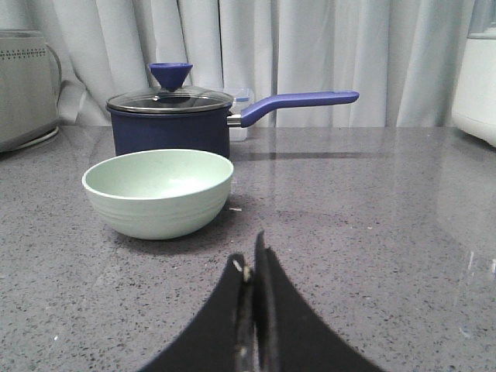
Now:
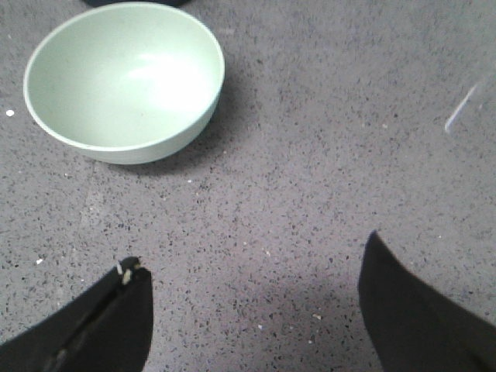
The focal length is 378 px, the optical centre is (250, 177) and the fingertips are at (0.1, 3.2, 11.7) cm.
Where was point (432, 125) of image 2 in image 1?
[410, 227]
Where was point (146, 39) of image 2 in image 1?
[177, 176]
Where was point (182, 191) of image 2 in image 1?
[192, 263]
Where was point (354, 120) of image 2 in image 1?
[343, 225]
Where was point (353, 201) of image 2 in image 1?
[350, 269]
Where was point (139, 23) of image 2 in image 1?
[171, 164]
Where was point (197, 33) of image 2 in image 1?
[215, 164]
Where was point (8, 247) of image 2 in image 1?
[22, 298]
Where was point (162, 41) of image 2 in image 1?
[189, 177]
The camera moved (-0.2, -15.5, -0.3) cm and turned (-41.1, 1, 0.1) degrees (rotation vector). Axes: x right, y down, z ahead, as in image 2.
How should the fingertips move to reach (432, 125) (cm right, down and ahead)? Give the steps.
Match in image 1: (410, 227)
Lens distortion: small
Without the rotation = (410, 227) rotated by (41.1, -1, -0.1) degrees = (431, -73)
Shift in y = -73 - 125 = -198 px
Pixels from centre = -73 - 177 = -250 px
Depth = (focal length × move down - pixels from centre × move ahead) / shift = (378 × (-15.5) - (-250) × (-0.3)) / (-198) = (-5859 - 75) / (-198) = -5934 / (-198) = 30.0 cm
Right of the camera ≈ 14.2 cm
Down from the camera ≈ -4.1 cm
From the fingertips = (right, down, depth) - fingertips = (14.2, -4.1, 30.0) - (0.1, 3.2, 11.7) = (14.1, -7.3, 18.3) cm
Between the fingers? no
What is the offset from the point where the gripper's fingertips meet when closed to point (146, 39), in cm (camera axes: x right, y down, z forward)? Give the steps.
Match in image 1: (177, 176)
Lens distortion: small
Without the rotation = (177, 176) rotated by (41.1, -1, -0.1) degrees = (144, -155)
Shift in y = -155 - 39 = -194 px
Pixels from centre = -155 - 177 = -332 px
Depth = (focal length × move down - pixels from centre × move ahead) / shift = (378 × (-15.5) - (-332) × (-0.3)) / (-194) = (-5859 - 99.6) / (-194) = -5958.6 / (-194) = 30.7 cm
Right of the camera = (x - centre x) × depth / focal length = (146 - 250) × 30.7 / 378 = -8.4 cm
Down from the camera = (y - centre y) × depth / focal length = (39 - 177) × 30.7 / 378 = -11.2 cm
From the fingertips = (right, down, depth) - fingertips = (-8.4, -11.2, 30.7) - (0.1, 3.2, 11.7) = (-8.5, -14.4, 19.0) cm
Between the fingers? no
